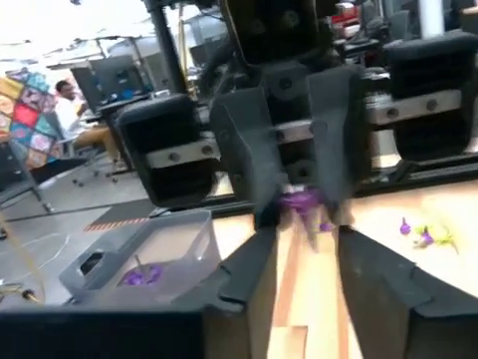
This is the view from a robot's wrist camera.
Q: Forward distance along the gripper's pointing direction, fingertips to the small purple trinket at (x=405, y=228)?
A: ~31.5 centimeters.
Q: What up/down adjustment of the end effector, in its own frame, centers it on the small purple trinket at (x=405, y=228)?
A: 16.4 centimeters down.
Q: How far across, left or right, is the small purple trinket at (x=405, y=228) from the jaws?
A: 17.1 centimeters right.
